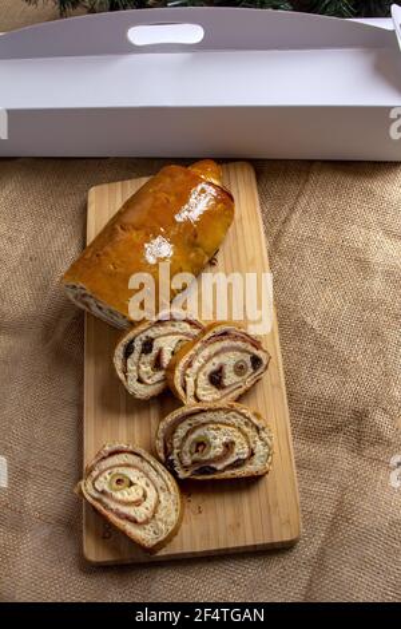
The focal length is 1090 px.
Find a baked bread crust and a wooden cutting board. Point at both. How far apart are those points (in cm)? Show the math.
Baked bread crust: at (153, 238), depth ≈ 101.7 cm
Wooden cutting board: at (141, 419), depth ≈ 100.2 cm
Offset in the image plane ≈ 16.7 cm
Depth offset = 101.7 - 100.2 = 1.5 cm
Straight-line distance = √(offset in the image plane² + depth offset²) = √(16.7² + 1.5²) = 16.8 cm
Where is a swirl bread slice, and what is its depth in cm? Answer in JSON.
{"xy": [214, 442], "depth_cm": 96.8}
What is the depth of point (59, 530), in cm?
98.3
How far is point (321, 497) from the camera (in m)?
0.980
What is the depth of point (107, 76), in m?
1.089
